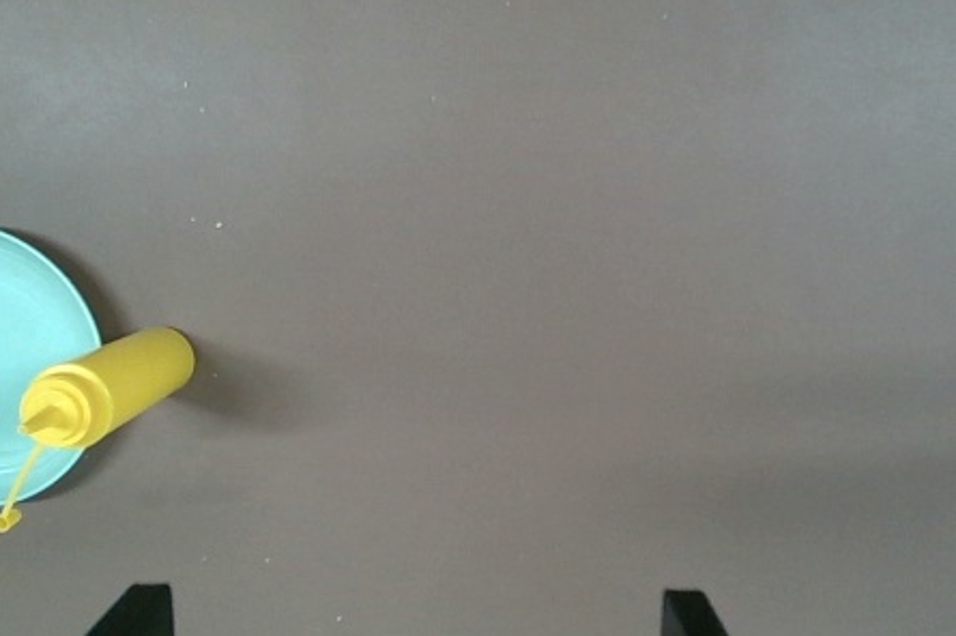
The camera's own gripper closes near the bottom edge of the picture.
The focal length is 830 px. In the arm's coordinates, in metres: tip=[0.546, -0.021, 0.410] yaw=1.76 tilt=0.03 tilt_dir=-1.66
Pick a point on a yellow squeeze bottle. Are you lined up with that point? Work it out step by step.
Yellow squeeze bottle: at (84, 398)
Where the gripper would land: (474, 329)
Offset right in the image: about -0.201 m
Offset up in the image: about -0.016 m
Image right, in the arm's axes = (cos(yaw), sin(yaw)) = (cos(1.76), sin(1.76)) = (-0.188, 0.982)
Image up, in the arm's axes = (-sin(yaw), cos(yaw)) = (-0.982, -0.188)
Move = offset right * image right + offset up * image up = -0.201 * (-0.188, 0.982) + (-0.016) * (-0.982, -0.188) = (0.054, -0.194) m
Goal = tip + move = (0.546, -0.021) + (0.054, -0.194) = (0.600, -0.215) m
Length of the move = sqrt(0.054^2 + (-0.194)^2) = 0.201 m
Lined up (within 0.02 m)? 0.201 >= 0.02, so no
